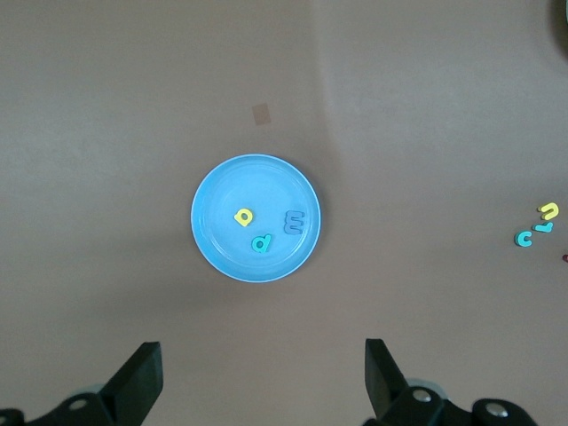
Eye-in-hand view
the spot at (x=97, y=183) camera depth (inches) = 21
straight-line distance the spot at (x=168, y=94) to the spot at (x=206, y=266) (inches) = 11
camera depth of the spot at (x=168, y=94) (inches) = 20
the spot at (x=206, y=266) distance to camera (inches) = 22
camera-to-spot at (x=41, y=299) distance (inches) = 23
